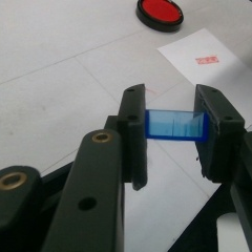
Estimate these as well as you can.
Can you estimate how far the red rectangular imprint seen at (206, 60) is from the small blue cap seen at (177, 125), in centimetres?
It's about 23.7 centimetres.

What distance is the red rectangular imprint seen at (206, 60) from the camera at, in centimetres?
Close to 29.7 centimetres.

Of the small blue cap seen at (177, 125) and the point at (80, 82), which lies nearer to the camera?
The small blue cap seen at (177, 125) is the nearer one.

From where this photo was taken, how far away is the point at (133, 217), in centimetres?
Maybe 17.5 centimetres.

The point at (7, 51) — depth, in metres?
It's about 0.238 metres away.

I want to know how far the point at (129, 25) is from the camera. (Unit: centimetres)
Somewhere near 30.3 centimetres.

